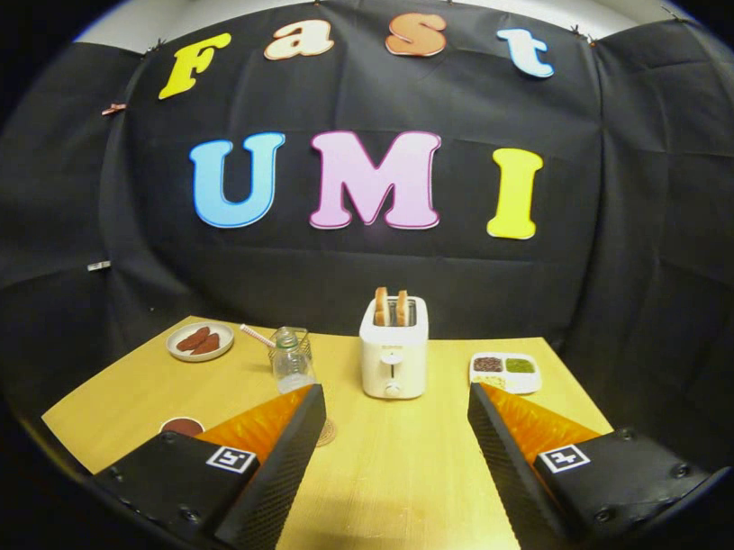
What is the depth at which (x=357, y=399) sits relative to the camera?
1.708 feet

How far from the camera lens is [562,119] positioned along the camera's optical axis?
0.65m

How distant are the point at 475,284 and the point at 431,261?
15.2 cm

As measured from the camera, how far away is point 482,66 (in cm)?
62.8

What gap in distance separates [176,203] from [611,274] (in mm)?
1442

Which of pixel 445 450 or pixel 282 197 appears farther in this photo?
pixel 282 197

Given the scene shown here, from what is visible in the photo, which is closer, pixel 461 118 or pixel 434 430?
pixel 434 430

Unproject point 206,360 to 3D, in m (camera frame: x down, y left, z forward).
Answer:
(0.248, 0.415, 0.647)

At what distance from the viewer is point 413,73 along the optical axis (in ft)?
2.16

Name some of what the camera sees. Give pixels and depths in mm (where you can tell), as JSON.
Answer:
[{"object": "yellow wooden table", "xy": [393, 482], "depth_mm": 309}, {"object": "clear glass cup", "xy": [290, 341]}, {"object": "small dark red round coaster", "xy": [182, 425], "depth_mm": 307}, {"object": "white divided tray", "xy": [505, 372], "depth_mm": 549}, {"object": "round white plate", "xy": [200, 341], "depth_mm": 687}, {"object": "white two-slot toaster", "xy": [394, 356], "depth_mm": 474}]

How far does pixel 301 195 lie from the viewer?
0.78 m

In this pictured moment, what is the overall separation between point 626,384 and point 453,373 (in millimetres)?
684

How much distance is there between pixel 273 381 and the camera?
0.58 meters

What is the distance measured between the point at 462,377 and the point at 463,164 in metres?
0.62

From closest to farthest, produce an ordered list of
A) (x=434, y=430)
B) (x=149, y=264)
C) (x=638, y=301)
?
(x=434, y=430) → (x=638, y=301) → (x=149, y=264)

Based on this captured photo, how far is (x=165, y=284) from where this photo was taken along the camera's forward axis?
92.8cm

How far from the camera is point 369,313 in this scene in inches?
23.19

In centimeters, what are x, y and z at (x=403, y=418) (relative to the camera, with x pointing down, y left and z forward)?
(28.8, -5.8, 45.7)
